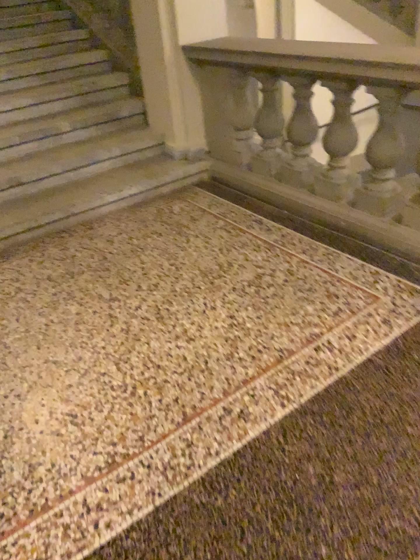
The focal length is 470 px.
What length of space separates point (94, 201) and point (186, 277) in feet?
3.17

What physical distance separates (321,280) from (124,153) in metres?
1.78

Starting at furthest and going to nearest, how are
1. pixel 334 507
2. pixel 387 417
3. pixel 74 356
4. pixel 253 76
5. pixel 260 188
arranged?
pixel 260 188 → pixel 253 76 → pixel 74 356 → pixel 387 417 → pixel 334 507

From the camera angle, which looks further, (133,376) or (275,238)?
(275,238)

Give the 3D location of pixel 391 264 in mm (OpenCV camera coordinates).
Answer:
(859, -44, 2197)

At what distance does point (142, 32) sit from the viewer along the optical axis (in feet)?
10.2

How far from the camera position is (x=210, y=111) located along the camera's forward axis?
3.07 m

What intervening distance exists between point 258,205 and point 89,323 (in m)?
1.37

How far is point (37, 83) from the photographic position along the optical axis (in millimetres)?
3584

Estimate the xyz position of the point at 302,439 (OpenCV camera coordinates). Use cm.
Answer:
(29, 51, 144)

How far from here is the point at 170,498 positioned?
1316 mm

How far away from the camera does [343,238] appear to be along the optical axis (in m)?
2.44

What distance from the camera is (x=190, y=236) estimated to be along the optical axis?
265 cm

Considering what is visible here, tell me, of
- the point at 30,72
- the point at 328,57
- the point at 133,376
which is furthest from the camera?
the point at 30,72

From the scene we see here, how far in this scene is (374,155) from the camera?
89.1 inches

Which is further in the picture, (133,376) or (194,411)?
(133,376)

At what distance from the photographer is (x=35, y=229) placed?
2719 millimetres

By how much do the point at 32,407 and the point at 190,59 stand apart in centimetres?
230

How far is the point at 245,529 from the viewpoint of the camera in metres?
1.22

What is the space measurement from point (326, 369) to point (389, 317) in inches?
16.2

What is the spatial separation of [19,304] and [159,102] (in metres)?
1.83

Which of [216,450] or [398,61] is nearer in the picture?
[216,450]

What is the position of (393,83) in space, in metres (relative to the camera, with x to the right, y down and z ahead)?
(0.77, -0.79, 1.94)
